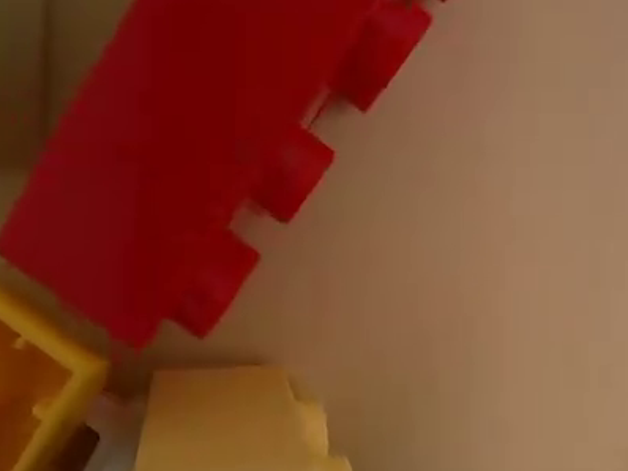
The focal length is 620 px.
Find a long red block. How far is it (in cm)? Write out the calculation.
Position in the image: (180, 130)
Edge pixels: (118, 30), (321, 174)
Size in the image = √((321 - 118)² + (174 - 30)²) = 249 px
Actual size ≈ 2.7 cm
Depth = focal length × actual size / size in the image = 620 × 2.7 / 249 = 6.7 cm
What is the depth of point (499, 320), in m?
0.092
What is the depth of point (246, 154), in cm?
6.1
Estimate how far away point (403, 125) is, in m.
0.088
